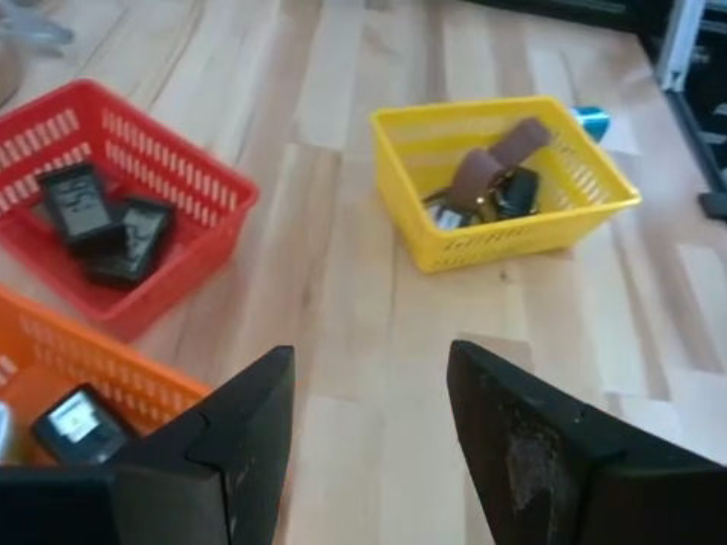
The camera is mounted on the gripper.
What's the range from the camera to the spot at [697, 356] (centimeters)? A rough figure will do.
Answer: 33
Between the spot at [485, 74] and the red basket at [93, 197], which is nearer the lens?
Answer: red basket at [93, 197]
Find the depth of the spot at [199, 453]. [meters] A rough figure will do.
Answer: 0.06
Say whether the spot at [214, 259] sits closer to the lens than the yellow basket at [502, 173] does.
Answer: yes
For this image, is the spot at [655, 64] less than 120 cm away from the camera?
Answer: yes
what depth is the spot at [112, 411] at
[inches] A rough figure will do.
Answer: 9
